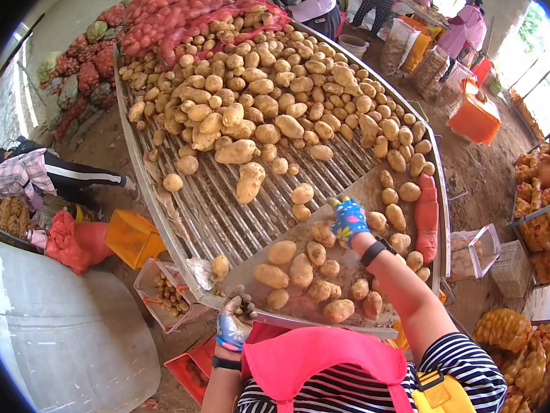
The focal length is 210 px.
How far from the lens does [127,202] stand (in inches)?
59.52

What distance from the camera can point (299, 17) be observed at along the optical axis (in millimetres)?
984

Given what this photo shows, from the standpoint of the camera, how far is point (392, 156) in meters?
0.606

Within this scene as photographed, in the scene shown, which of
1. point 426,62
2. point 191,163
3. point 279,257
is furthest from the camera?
point 426,62

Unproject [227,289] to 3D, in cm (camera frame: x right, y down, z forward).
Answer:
(-13.7, 23.2, 55.5)

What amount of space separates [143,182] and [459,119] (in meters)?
2.942

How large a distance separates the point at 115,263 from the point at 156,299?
0.930 metres

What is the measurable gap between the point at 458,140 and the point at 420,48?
134.1cm

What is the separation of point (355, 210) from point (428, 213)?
299 mm

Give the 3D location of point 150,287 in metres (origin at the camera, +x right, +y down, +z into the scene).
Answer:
(-0.595, 0.380, 0.827)

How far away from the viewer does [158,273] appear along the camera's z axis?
34.59 inches

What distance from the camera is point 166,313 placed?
32.33 inches

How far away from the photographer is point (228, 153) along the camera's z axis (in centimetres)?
59.6

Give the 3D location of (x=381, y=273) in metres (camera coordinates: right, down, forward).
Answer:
(0.216, 0.137, 0.380)

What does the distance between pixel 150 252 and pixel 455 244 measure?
162.3 cm

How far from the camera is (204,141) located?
0.614 meters

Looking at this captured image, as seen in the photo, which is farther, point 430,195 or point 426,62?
point 426,62

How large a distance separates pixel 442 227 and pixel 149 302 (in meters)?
1.205

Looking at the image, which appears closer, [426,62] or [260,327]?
[260,327]

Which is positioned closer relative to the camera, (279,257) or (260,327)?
(279,257)

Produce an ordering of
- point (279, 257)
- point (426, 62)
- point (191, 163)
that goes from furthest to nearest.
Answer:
point (426, 62) → point (191, 163) → point (279, 257)

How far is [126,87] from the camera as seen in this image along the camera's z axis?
0.812 m

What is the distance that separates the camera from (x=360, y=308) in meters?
0.523
